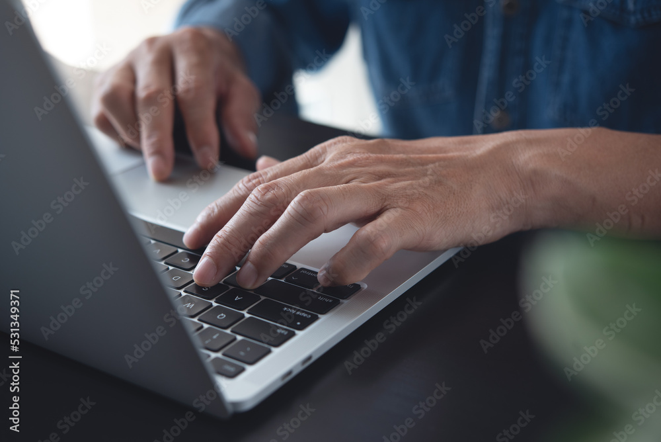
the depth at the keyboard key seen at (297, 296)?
~0.442 m

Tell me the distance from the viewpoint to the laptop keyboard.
~0.432 m

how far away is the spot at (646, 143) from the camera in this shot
~0.531 m

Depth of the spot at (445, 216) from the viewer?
~0.488 m

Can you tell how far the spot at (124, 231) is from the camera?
~0.339 m

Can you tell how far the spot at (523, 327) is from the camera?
~0.436 m

